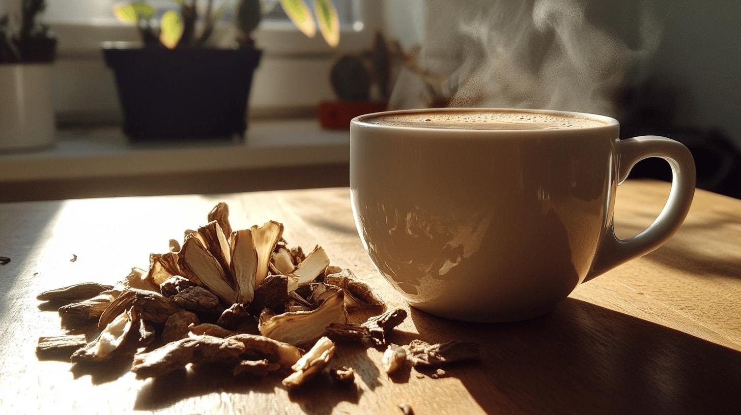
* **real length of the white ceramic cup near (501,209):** 115 millimetres
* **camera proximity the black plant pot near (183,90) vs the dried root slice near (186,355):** The dried root slice
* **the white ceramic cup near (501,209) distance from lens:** 327 millimetres
